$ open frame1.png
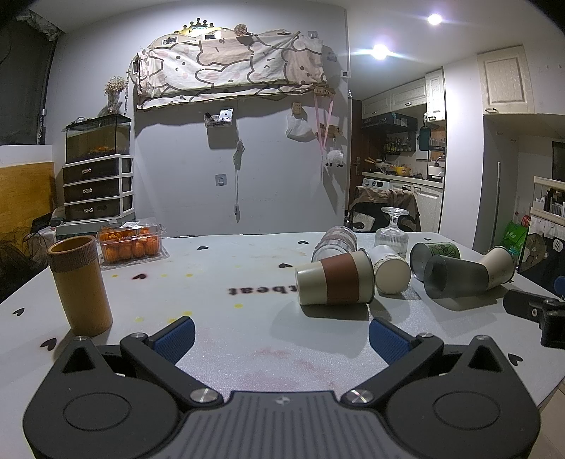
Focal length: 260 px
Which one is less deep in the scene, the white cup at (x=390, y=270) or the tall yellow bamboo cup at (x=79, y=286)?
The tall yellow bamboo cup
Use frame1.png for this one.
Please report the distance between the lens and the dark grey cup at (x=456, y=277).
14.4 in
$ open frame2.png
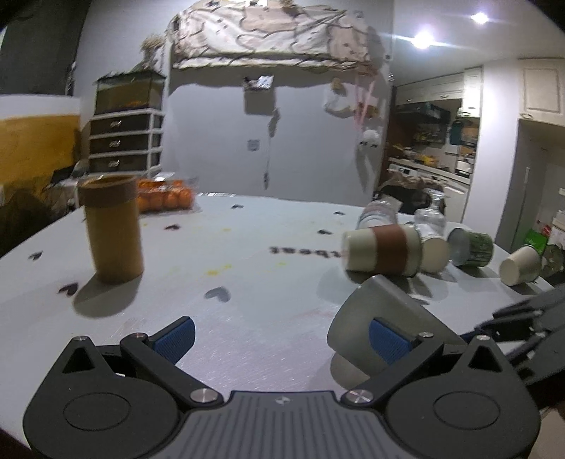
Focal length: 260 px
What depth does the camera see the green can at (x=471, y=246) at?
15.4 in
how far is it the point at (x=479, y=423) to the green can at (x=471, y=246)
18.3 in
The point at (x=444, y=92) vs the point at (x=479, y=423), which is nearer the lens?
The point at (x=479, y=423)
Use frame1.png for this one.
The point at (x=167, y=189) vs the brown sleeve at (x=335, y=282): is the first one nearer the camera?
No
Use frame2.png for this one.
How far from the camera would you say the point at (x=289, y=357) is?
8.4 in
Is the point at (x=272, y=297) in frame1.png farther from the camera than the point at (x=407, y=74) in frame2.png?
No
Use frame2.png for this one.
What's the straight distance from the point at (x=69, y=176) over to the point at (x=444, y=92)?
123.1 in
